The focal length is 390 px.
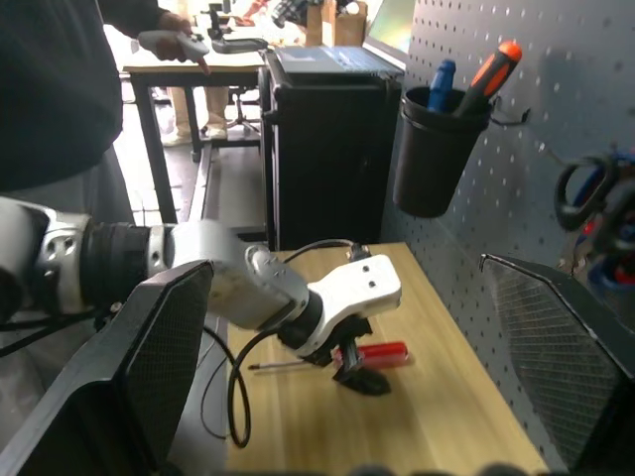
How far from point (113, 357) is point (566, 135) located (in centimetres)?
36.2

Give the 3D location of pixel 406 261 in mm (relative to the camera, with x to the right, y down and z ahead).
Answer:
(154, 40, 643)

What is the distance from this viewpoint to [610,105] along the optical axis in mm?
274

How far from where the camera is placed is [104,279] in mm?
253

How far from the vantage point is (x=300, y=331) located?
1.129 feet

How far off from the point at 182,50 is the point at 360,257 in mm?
666

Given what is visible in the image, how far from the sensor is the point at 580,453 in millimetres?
68

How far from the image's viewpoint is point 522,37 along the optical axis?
358 millimetres

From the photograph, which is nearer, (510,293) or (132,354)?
(132,354)

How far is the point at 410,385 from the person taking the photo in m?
0.437

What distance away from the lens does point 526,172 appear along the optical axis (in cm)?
36.4

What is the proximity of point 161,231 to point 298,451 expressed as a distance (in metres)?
0.251

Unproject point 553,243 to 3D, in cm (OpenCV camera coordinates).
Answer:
(20.9, 0.6, 33.6)

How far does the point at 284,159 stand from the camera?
0.857m

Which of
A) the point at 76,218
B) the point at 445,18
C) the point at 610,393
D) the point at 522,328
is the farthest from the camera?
the point at 445,18

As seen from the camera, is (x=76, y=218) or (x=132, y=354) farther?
(x=76, y=218)

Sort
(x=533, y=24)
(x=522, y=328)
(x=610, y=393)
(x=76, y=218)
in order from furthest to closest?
(x=533, y=24) > (x=76, y=218) > (x=522, y=328) > (x=610, y=393)

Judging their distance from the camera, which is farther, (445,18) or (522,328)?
(445,18)

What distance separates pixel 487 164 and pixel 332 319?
24.3cm

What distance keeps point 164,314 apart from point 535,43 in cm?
39.7

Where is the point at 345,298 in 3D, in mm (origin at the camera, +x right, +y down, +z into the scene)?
(30, 55, 349)

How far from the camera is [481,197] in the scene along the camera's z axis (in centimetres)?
44.4

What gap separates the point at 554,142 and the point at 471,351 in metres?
0.272
